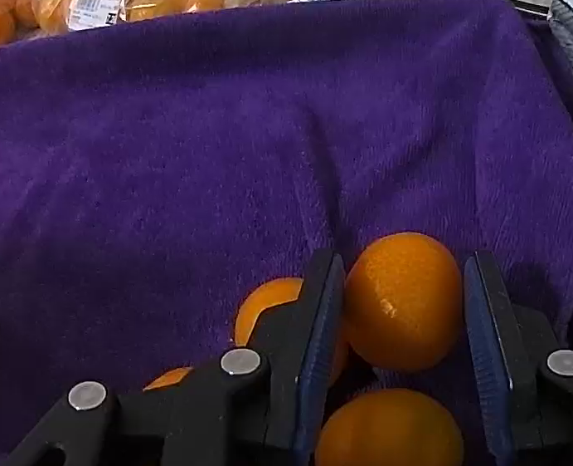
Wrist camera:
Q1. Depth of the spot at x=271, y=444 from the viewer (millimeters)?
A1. 74 millimeters

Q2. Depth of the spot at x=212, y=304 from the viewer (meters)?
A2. 0.168 meters

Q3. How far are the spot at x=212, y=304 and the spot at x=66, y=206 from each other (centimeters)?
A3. 9.0 centimeters

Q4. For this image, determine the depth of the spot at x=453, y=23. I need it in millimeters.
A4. 196 millimeters

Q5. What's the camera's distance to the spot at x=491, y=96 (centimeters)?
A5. 17.1 centimeters

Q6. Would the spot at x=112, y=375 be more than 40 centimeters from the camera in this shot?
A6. nope

